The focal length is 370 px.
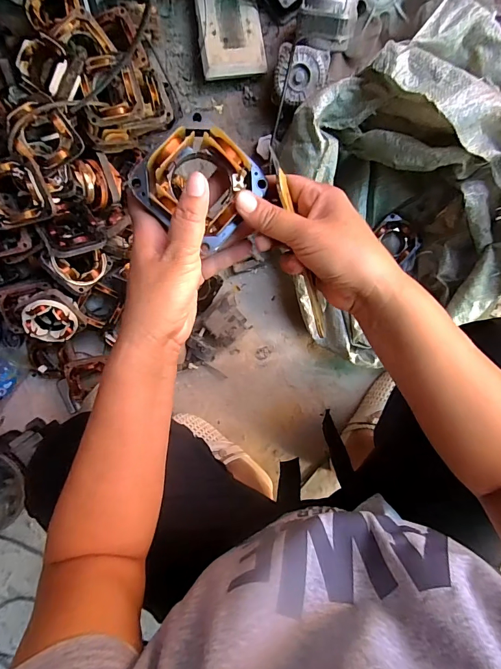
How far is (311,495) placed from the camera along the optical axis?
75.1 cm

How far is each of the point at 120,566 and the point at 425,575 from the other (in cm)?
21.4

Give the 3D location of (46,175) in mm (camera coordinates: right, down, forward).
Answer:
(-286, -222, 512)

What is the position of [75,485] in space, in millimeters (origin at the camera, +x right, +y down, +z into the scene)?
(-135, 117, 283)

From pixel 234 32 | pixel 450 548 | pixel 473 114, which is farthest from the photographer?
pixel 234 32

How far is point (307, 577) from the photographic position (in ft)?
0.757

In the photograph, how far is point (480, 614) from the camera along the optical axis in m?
0.183

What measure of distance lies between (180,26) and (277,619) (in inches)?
32.20

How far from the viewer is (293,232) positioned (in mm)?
260

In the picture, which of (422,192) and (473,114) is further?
(422,192)

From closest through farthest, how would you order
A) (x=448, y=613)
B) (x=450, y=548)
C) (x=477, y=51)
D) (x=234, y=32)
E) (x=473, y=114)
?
(x=448, y=613)
(x=450, y=548)
(x=473, y=114)
(x=477, y=51)
(x=234, y=32)

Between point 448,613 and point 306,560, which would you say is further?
point 306,560

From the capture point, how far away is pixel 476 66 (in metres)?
0.550

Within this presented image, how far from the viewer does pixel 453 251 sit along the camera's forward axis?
0.614 meters

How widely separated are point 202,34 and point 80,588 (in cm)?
75.0

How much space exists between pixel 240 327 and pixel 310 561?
44.8 cm

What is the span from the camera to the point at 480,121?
462mm

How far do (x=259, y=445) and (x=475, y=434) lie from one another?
0.498 meters

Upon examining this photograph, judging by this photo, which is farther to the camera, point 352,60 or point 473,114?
point 352,60

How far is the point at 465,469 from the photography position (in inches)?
11.85

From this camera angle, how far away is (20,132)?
481 mm

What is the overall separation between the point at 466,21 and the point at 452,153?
19.6 centimetres

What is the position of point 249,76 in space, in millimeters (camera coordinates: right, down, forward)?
(-2, -452, 642)
